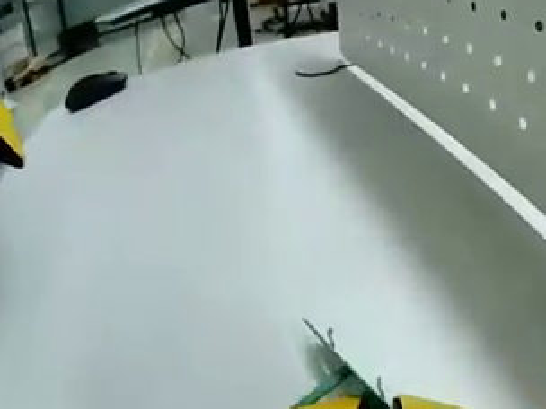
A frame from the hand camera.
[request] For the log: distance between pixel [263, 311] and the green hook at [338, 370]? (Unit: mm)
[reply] Just about 43 millimeters.
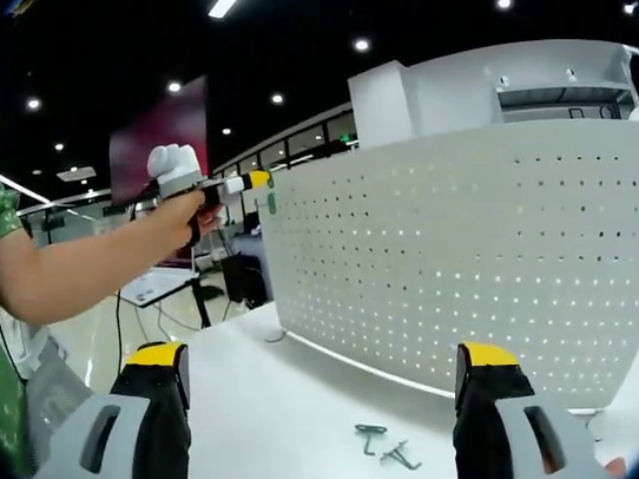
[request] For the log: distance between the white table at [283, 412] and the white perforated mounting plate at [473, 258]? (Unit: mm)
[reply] Just about 350 millimeters.
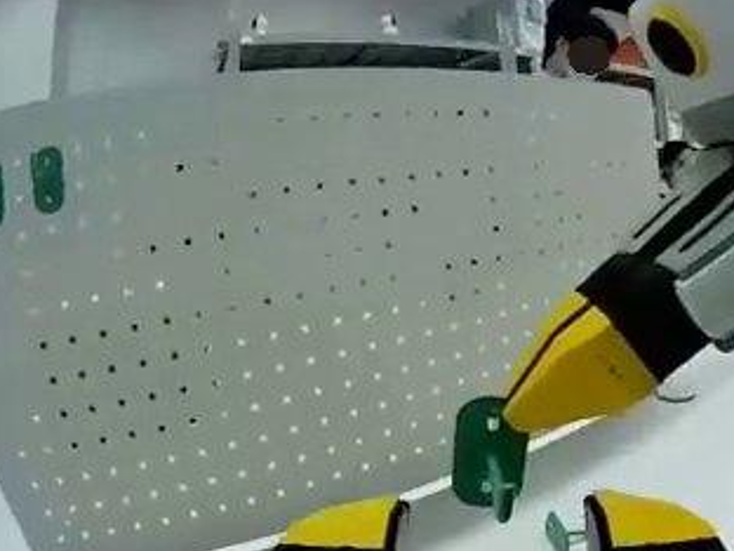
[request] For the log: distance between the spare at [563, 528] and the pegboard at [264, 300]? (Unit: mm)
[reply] Just about 277 millimeters.
